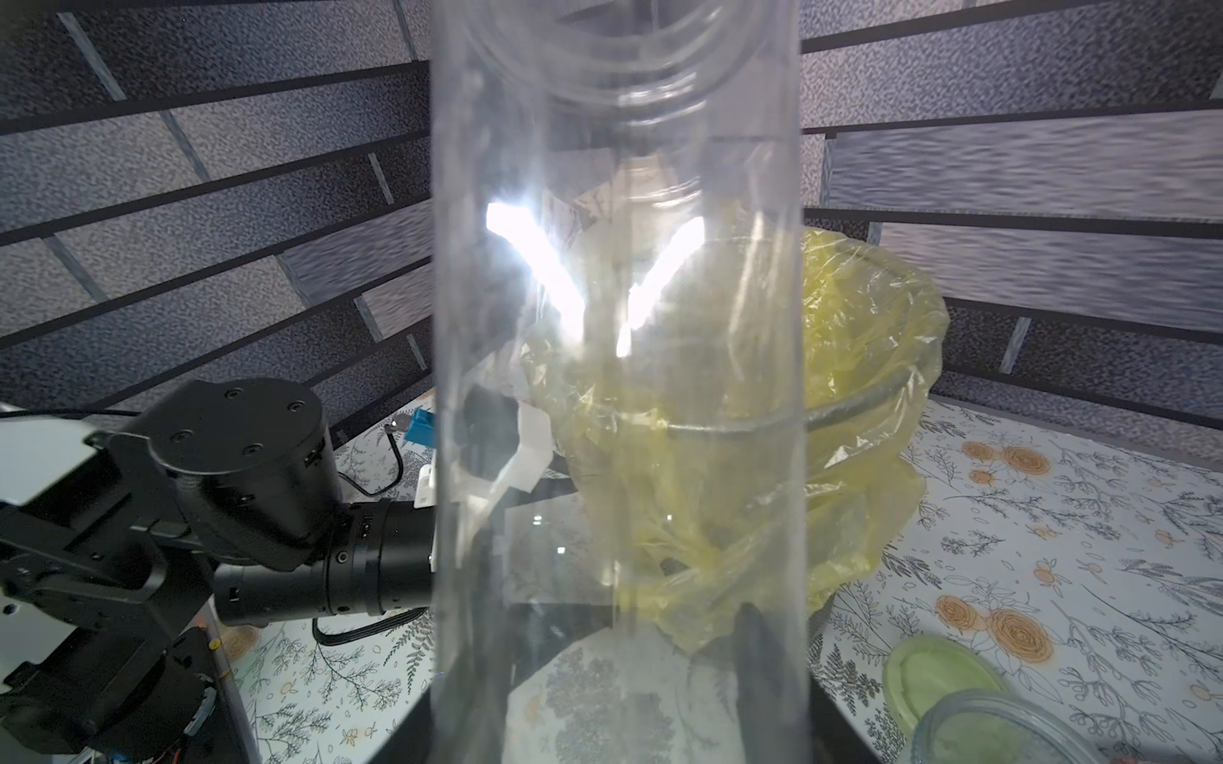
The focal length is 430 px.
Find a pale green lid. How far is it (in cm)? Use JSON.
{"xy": [932, 666], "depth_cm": 32.8}
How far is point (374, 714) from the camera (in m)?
0.375
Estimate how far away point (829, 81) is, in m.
0.509
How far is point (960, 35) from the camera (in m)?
0.425
